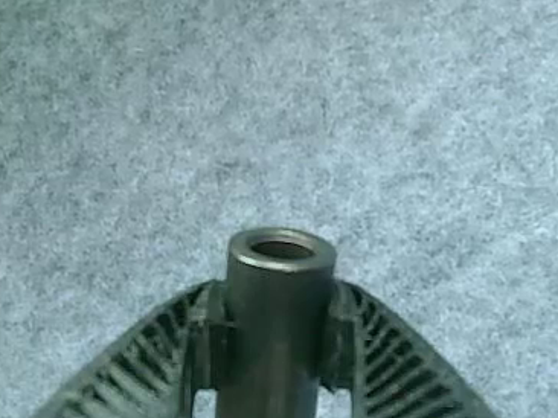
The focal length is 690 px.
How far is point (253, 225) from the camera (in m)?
0.20
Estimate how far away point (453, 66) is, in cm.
20.1
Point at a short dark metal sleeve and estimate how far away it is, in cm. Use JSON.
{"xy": [279, 290], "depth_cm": 11.1}
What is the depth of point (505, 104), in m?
0.19
